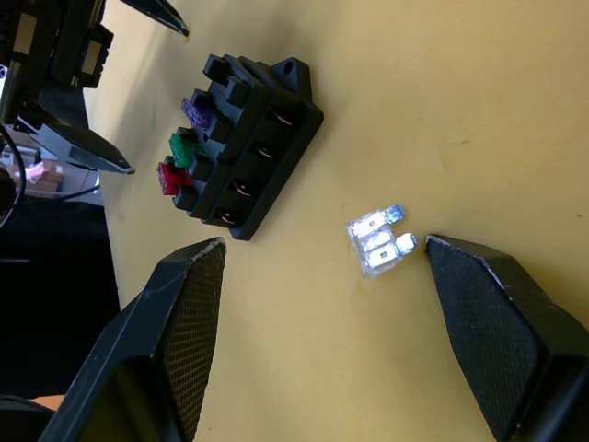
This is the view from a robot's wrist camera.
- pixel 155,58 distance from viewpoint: 29.0 cm
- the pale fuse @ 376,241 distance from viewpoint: 10.9 cm
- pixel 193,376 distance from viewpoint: 7.2 cm
